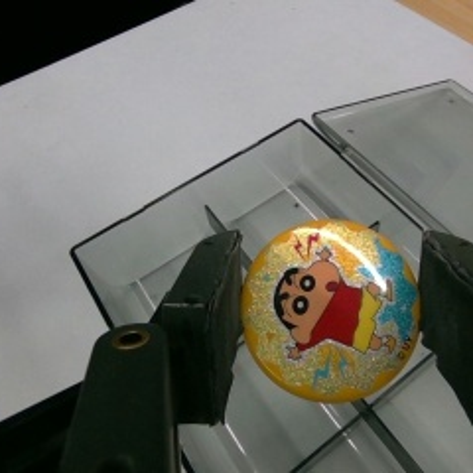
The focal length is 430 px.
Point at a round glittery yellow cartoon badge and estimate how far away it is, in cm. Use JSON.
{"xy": [330, 292], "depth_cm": 8.6}
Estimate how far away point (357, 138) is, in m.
0.263
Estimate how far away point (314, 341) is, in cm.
8.4
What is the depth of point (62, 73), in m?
0.315
